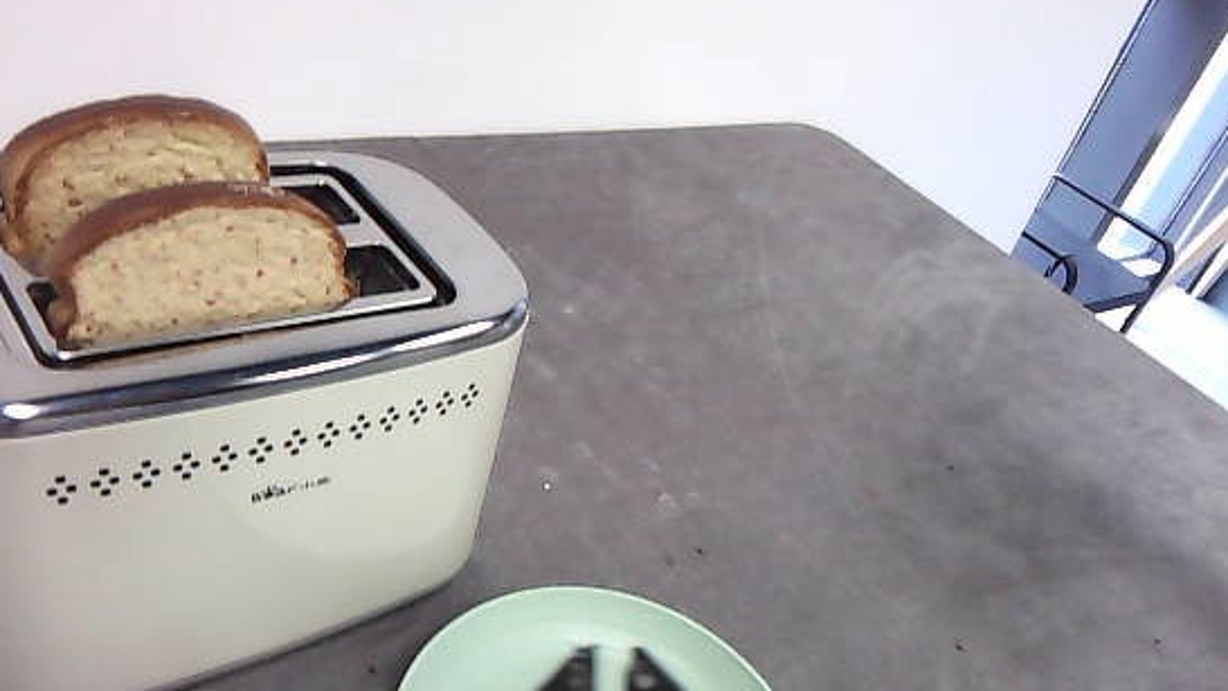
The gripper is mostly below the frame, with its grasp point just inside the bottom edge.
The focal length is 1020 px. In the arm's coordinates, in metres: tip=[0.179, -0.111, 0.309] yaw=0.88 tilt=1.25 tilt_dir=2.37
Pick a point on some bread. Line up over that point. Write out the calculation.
Bread: at (196, 264)
Where the gripper would land: below the image
Offset right in the image: about -0.127 m
Offset up in the image: about 0.238 m
Image right, in the arm's axes = (cos(yaw), sin(yaw)) = (cos(0.88), sin(0.88)) = (0.637, 0.771)
Image up, in the arm's axes = (-sin(yaw), cos(yaw)) = (-0.771, 0.637)
Move = offset right * image right + offset up * image up = -0.127 * (0.637, 0.771) + 0.238 * (-0.771, 0.637) = (-0.264, 0.054) m
Goal = tip + move = (0.179, -0.111) + (-0.264, 0.054) = (-0.085, -0.057) m
Distance to move = sqrt((-0.264)^2 + 0.054^2) = 0.269 m
Lined up before the move (within 0.02 m)? 0.269 >= 0.02, so no
